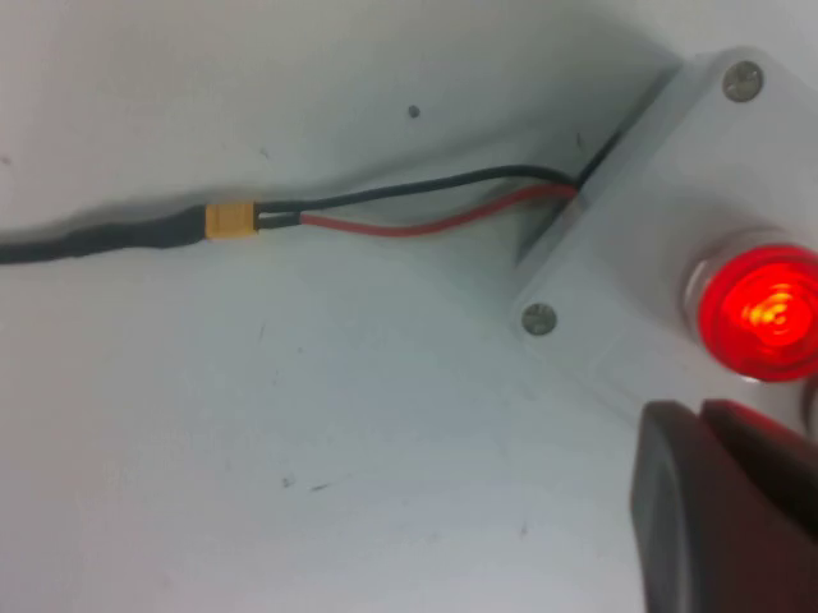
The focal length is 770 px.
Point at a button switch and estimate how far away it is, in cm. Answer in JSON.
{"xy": [767, 310], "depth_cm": 13.9}
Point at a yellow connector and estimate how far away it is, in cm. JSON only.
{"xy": [231, 221], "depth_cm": 23.5}
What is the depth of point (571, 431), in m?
0.239
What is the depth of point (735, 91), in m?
0.143
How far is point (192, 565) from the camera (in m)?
0.274
